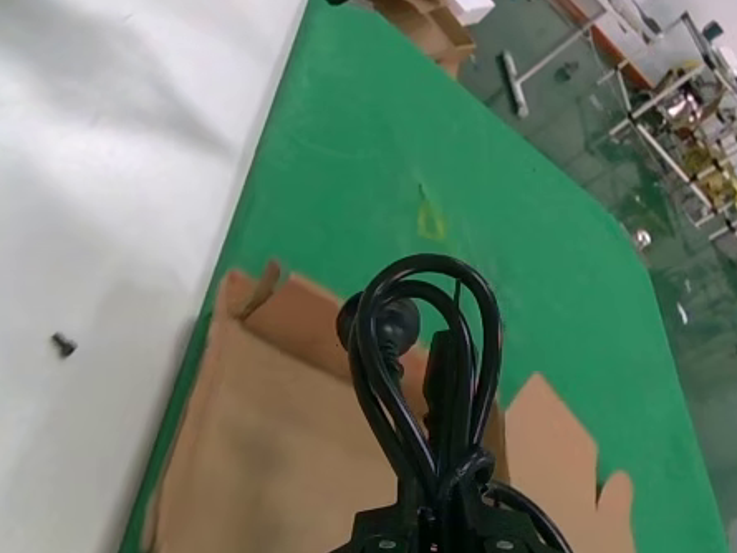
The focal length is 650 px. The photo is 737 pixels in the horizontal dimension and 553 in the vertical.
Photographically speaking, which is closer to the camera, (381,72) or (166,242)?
(166,242)

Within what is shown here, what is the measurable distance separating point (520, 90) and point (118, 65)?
3.19 metres

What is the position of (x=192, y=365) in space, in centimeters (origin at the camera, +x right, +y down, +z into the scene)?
(-9.6, 4.8, 35.9)

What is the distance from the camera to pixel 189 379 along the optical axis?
35.3 centimetres

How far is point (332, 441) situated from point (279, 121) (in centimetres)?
26.1

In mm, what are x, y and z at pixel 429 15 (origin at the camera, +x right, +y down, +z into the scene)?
(158, -673, 1657)

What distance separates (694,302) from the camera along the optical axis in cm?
346.1

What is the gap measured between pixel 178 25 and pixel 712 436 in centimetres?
291.3

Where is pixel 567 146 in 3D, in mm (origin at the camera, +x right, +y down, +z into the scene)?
(1069, -700, 3441)

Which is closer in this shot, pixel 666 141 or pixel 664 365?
pixel 664 365

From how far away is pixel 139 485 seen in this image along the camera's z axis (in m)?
0.31

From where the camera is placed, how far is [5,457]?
282 millimetres

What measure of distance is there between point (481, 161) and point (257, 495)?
1.606 feet

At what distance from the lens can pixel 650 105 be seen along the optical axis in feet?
14.05

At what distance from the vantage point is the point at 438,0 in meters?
1.62

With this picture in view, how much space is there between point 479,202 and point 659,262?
3.13 meters

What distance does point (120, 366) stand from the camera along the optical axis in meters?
0.34

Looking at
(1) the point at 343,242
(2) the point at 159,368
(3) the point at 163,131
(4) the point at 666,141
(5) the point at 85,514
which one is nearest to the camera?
(5) the point at 85,514

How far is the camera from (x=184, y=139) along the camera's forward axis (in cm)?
45.0

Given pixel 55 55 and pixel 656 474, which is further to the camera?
pixel 656 474

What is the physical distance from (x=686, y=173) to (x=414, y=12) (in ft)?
10.61

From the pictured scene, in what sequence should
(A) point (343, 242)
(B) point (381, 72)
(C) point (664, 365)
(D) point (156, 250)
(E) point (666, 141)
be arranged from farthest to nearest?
(E) point (666, 141)
(C) point (664, 365)
(B) point (381, 72)
(A) point (343, 242)
(D) point (156, 250)

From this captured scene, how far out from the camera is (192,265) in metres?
0.40
